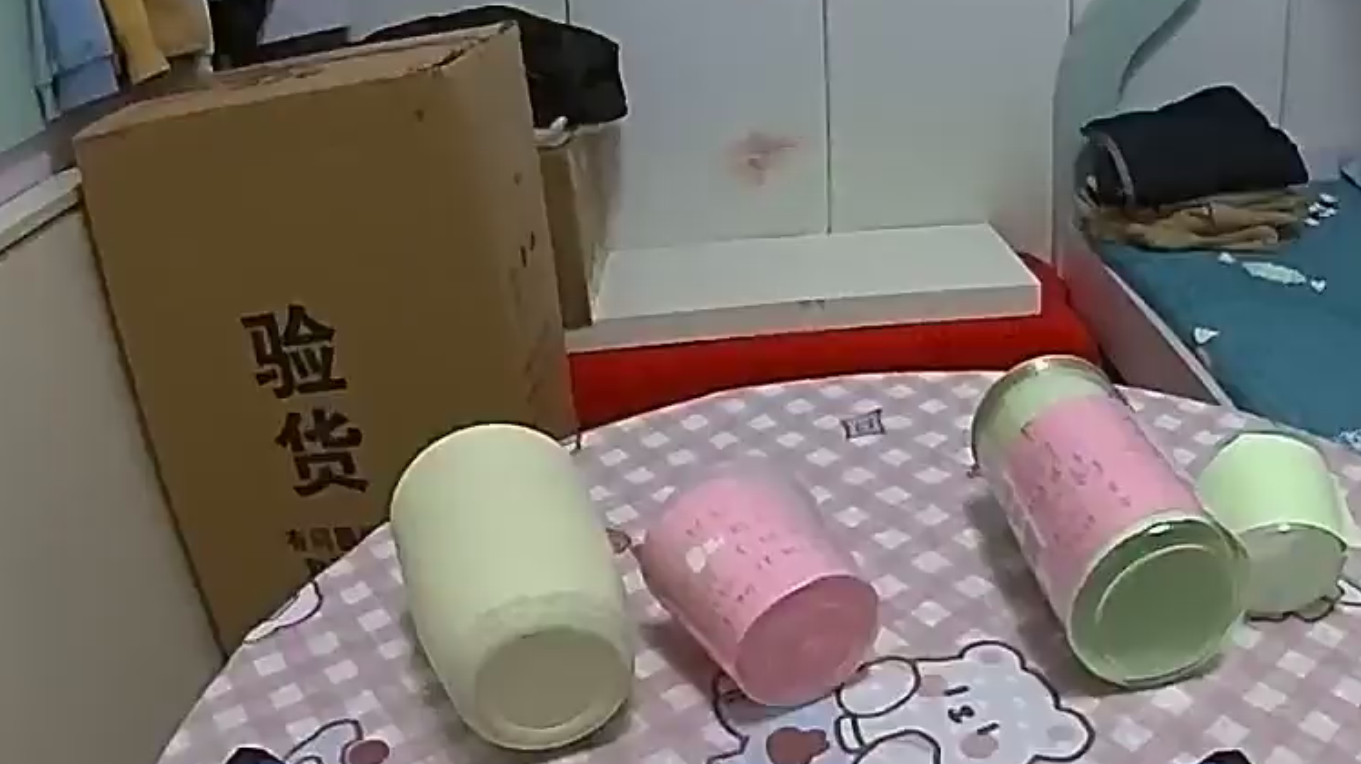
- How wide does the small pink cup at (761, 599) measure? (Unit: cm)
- 5.6 cm
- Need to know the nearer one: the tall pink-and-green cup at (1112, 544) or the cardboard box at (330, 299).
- The tall pink-and-green cup
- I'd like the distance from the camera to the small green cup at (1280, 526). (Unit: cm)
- 37.4 cm
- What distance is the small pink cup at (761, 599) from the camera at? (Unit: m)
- 0.356 m
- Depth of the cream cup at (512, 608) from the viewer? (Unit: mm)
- 338 mm
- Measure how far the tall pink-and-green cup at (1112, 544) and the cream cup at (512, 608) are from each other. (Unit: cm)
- 19.1 cm
